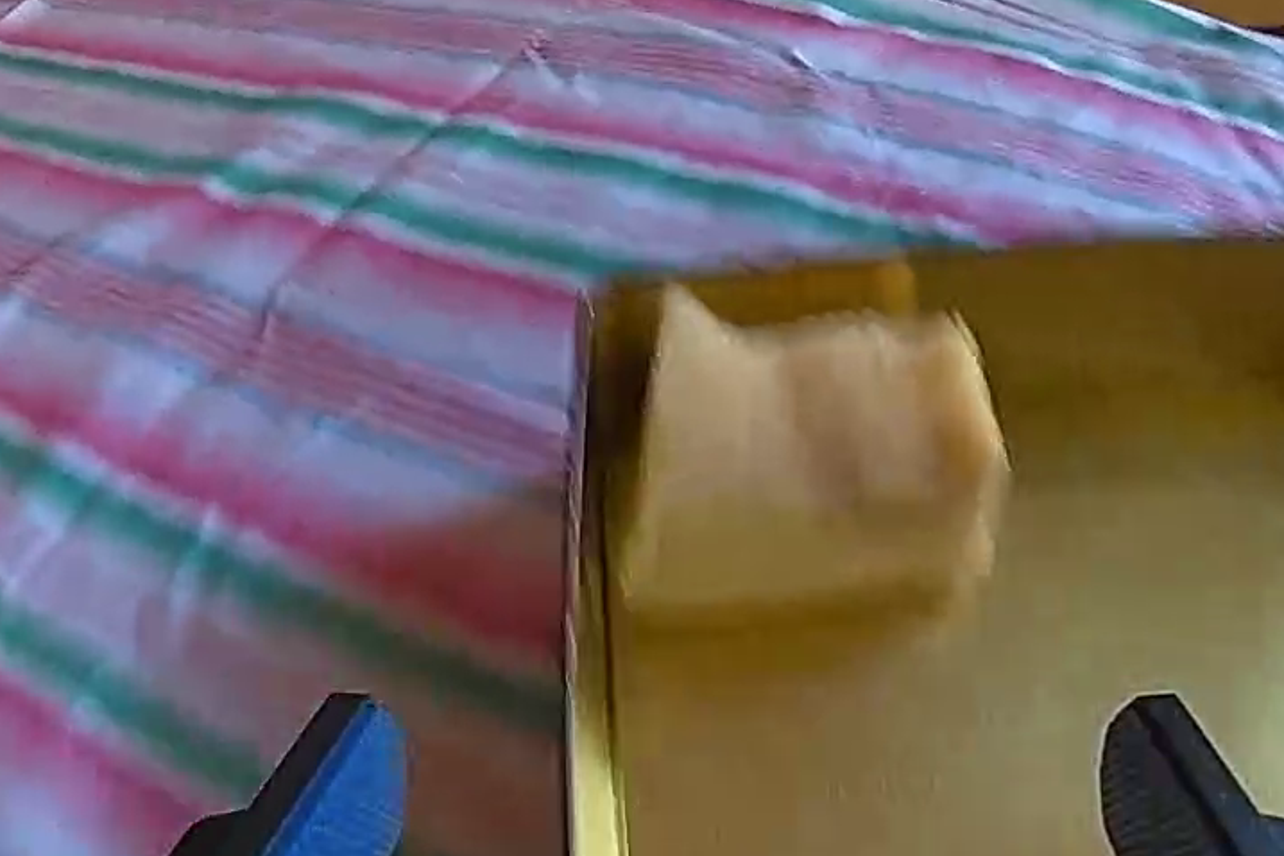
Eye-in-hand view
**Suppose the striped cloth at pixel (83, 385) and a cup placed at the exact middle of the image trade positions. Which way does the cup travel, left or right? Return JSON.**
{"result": "left"}

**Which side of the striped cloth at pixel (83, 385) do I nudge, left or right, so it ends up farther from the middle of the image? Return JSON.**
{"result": "right"}

